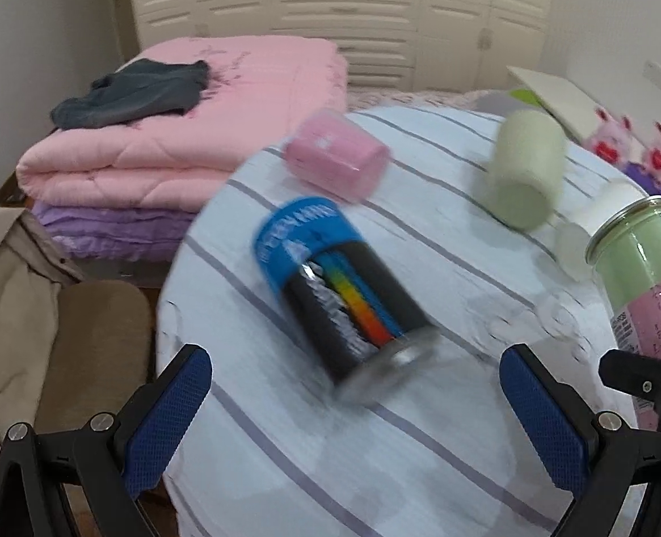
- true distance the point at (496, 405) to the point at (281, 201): 227 mm
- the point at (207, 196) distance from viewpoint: 747 mm
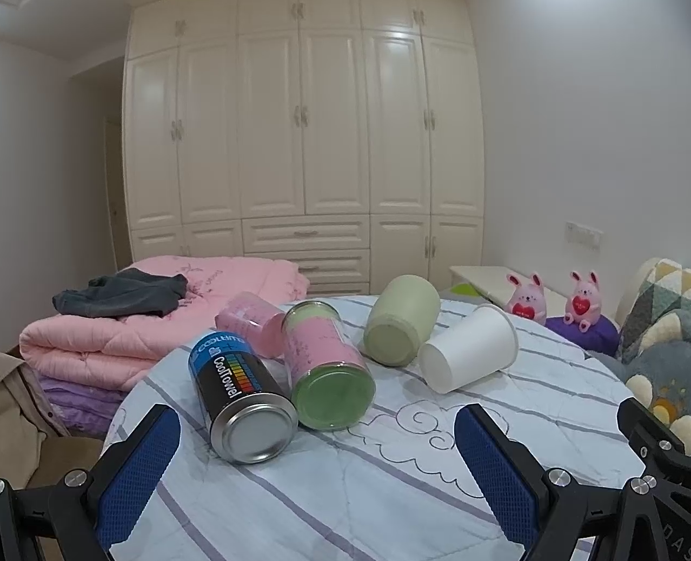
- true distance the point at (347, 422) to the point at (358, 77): 2094 mm
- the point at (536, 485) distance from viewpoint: 61 mm
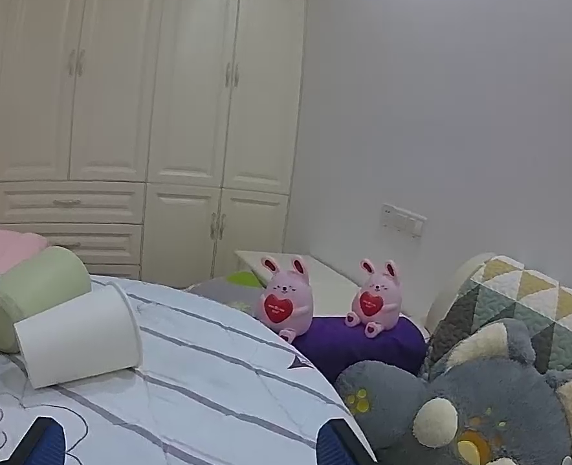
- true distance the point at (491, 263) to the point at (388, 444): 511 mm
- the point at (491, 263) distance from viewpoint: 902 mm
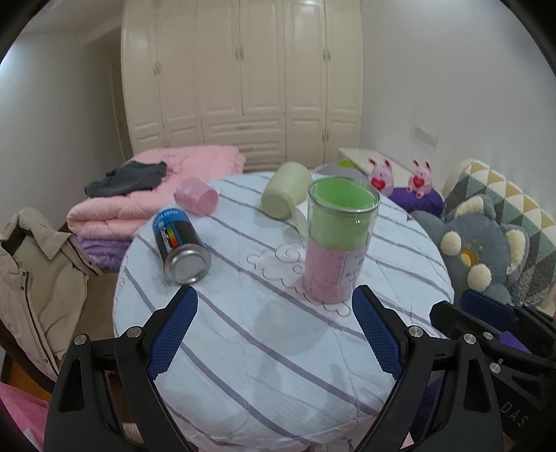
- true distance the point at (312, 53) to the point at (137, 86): 1700 mm
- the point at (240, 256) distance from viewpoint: 309 mm
